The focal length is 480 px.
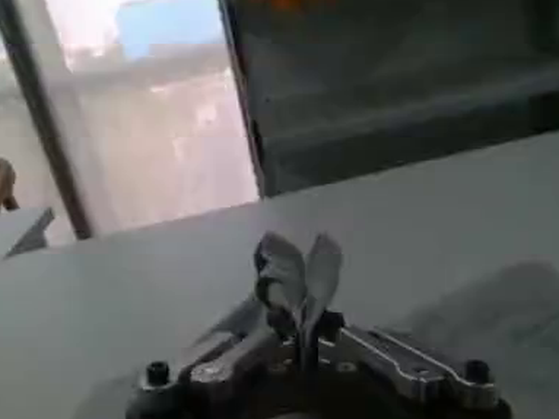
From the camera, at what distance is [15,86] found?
1629 mm

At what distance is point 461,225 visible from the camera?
1.486ft

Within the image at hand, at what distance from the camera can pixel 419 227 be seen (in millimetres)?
466

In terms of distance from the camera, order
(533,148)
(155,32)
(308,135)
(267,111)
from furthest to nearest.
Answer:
(155,32), (267,111), (308,135), (533,148)

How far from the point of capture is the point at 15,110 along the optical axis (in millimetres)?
1658

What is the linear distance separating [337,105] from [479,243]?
92.8cm

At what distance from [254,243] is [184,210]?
1335mm

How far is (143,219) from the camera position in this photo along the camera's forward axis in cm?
180.5

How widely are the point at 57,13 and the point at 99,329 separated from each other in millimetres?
1463

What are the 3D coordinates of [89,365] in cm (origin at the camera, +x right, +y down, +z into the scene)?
(-14.4, 11.9, 36.4)

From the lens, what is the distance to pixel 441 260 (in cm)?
40.4

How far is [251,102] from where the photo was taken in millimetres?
1005

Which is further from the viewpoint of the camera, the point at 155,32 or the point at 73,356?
the point at 155,32

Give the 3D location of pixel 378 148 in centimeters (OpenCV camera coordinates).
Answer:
(31.5, -19.6, 153.8)

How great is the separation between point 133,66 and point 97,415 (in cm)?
147.7

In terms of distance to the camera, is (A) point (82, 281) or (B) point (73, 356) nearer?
(B) point (73, 356)

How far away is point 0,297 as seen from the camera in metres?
0.500

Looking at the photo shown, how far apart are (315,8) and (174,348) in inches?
49.42

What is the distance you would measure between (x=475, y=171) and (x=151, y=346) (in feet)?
1.349

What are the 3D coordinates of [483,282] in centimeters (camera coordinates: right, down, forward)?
(15.3, 5.5, 36.3)

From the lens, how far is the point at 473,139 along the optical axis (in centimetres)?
155.8

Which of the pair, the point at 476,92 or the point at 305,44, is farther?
the point at 305,44

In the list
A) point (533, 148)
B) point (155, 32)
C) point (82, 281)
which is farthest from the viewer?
point (155, 32)
